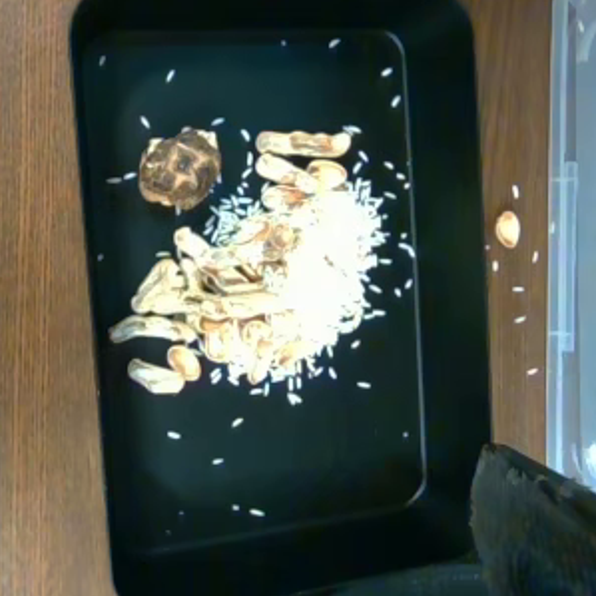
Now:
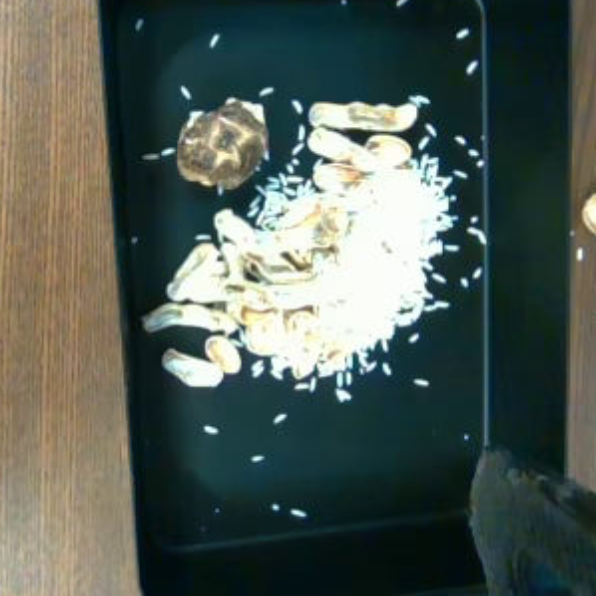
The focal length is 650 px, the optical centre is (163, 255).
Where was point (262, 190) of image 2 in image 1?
[215, 210]
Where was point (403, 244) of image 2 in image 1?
[343, 258]
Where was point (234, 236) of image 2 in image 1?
[192, 252]
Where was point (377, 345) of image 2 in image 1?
[323, 351]
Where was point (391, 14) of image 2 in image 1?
[325, 55]
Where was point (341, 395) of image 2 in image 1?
[293, 399]
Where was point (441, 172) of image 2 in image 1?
[373, 193]
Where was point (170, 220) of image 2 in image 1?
[133, 238]
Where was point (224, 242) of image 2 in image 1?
[183, 257]
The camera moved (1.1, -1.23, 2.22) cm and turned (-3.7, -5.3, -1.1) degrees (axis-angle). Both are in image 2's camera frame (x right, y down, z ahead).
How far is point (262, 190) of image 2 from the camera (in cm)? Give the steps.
Same point in image 1: (215, 210)
Lens distortion: small
Without the rotation = (215, 210) rotated by (3.7, 5.3, 1.1) degrees = (278, 168)
Disparity in y = 168 − 190 = -22 px
Pixels from centre = 168 − 255 = -87 px
Depth = (focal length × move down − pixels from centre × move ahead) / disparity = (650 × (-1.23) − (-87) × 2.22) / (-22) = (-799.5 − (-193.14)) / (-22) = -606.36 / (-22) = 27.6 cm
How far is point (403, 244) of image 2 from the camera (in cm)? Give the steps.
Same point in image 1: (343, 258)
Lens distortion: small
Without the rotation = (343, 258) rotated by (3.7, 5.3, 1.1) degrees = (410, 220)
Disparity in y = 220 − 244 = -24 px
Pixels from centre = 220 − 255 = -35 px
Depth = (focal length × move down − pixels from centre × move ahead) / disparity = (650 × (-1.23) − (-35) × 2.22) / (-24) = (-799.5 − (-77.7)) / (-24) = -721.8 / (-24) = 30.1 cm
